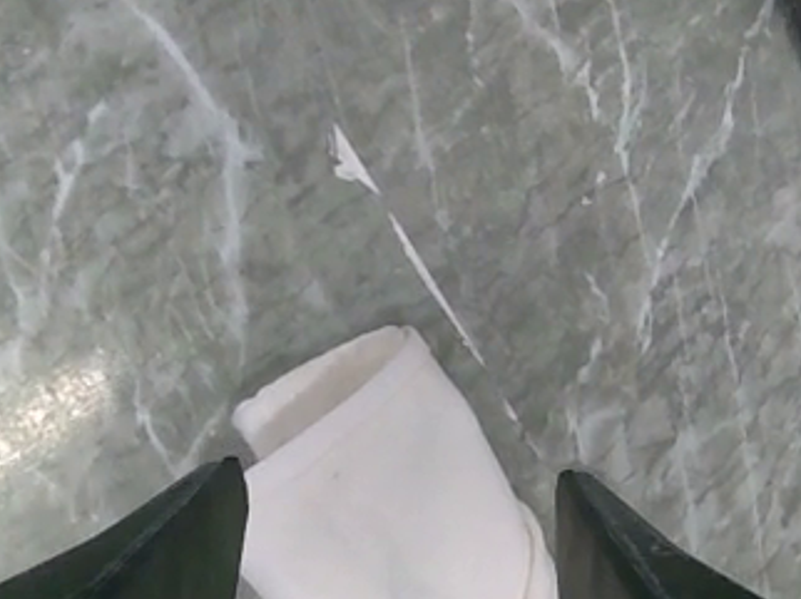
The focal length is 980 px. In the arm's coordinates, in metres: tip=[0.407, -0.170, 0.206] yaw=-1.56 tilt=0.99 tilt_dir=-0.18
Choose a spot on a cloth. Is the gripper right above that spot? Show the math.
Cloth: at (396, 553)
Going straight down, the gripper lands at: (280, 466)
Offset right in the image ≈ 0.040 m
Offset up in the image ≈ -0.028 m
Image right, in the arm's axes = (cos(yaw), sin(yaw)) = (cos(-1.56), sin(-1.56)) = (0.011, -1.000)
Image up, in the arm's axes = (-sin(yaw), cos(yaw)) = (1.000, 0.011)
Move = offset right × image right + offset up × image up = 0.040 × (0.011, -1.000) + (-0.028) × (1.000, 0.011) = (-0.028, -0.040) m
Target = tip + move = (0.407, -0.170) + (-0.028, -0.040) = (0.379, -0.210) m
Length of the move = √((-0.028)² + (-0.040)²) = 0.049 m
Lined up (within 0.02 m)? 0.049 ≥ 0.02, so no
